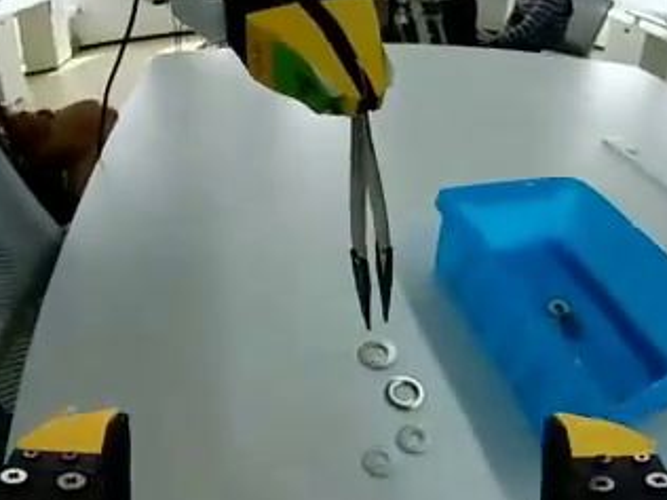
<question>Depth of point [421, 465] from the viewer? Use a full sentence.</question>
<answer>Point [421, 465] is at a depth of 17.6 centimeters.</answer>
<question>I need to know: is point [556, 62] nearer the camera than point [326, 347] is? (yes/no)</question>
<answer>no</answer>
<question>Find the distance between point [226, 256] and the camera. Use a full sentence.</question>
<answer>Point [226, 256] appears at a camera distance of 28.3 centimeters.</answer>
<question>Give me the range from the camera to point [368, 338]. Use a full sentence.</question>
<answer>The z-distance from the camera to point [368, 338] is 23.4 centimeters.</answer>
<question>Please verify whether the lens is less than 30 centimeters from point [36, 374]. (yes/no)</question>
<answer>yes</answer>
